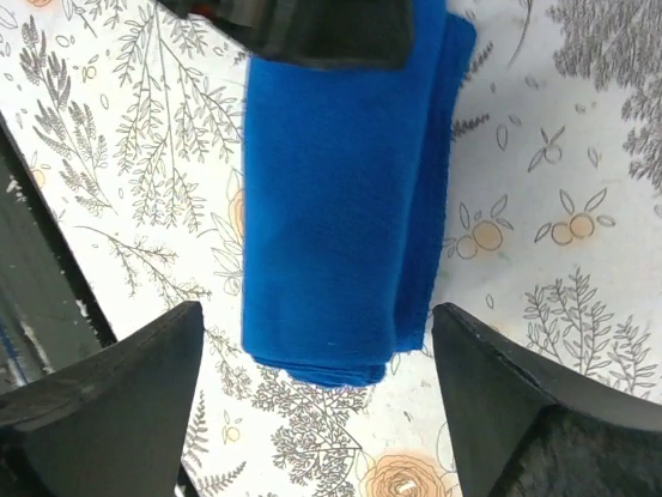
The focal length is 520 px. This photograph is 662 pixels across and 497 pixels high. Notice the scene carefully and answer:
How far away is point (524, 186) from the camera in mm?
215

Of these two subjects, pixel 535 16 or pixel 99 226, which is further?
pixel 99 226

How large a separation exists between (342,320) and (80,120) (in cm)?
18.4

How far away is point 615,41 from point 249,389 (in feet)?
0.728

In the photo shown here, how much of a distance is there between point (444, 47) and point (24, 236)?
0.242 metres

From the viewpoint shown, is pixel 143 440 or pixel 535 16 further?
pixel 535 16

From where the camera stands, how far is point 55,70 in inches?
10.53

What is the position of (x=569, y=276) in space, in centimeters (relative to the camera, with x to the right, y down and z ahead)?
(9.8, 1.1, 21.5)

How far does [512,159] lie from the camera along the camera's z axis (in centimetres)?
21.5

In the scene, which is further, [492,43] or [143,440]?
[492,43]

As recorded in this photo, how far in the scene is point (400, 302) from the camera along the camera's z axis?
209 millimetres

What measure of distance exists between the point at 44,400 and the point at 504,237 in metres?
0.186

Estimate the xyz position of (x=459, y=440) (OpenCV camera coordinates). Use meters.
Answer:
(0.030, 0.046, 0.124)

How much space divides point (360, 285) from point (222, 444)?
0.472ft

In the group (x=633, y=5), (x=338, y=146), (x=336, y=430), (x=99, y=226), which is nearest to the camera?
(x=338, y=146)

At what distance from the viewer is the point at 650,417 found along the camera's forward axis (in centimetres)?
6.9

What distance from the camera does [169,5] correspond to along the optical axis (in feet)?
0.455

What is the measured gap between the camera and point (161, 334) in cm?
11.3

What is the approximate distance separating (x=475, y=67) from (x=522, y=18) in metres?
0.025

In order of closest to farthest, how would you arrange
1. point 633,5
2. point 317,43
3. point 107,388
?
point 107,388 < point 317,43 < point 633,5

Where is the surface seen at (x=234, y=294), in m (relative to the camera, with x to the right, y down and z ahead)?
(-0.048, 0.023, 0.257)

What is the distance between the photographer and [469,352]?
114 mm

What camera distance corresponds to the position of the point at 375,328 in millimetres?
182
